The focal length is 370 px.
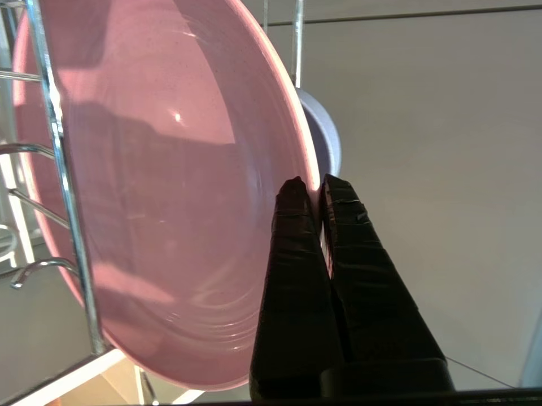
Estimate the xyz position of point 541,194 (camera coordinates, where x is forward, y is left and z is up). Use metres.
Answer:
(0.256, -0.196, 0.006)

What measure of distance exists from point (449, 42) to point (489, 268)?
0.601 feet

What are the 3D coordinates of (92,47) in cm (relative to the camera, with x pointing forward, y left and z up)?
(18.4, 8.7, 7.6)

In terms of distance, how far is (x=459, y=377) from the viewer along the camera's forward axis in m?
0.329

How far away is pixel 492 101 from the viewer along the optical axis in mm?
264

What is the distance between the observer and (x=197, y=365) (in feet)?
0.584

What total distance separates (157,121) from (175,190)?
0.036m

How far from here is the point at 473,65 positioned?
0.267 metres

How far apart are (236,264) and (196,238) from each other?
30mm

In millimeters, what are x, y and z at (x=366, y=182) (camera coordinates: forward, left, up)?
(353, -92, 20)

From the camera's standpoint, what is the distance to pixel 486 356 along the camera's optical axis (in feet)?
1.006

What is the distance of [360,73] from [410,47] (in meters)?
0.049

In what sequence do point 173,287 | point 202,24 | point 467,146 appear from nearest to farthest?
point 202,24 < point 173,287 < point 467,146

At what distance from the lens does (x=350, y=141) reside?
0.353 metres

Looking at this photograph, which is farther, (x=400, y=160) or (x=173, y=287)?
(x=400, y=160)

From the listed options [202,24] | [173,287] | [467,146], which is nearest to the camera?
[202,24]

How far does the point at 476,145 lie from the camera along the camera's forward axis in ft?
0.912

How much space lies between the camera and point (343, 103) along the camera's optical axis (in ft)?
1.149

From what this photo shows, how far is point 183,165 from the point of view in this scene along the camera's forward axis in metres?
0.190

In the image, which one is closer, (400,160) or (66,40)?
(66,40)

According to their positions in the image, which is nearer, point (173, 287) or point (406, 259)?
point (173, 287)

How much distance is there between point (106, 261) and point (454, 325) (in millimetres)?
292

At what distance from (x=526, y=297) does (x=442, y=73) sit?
0.620ft
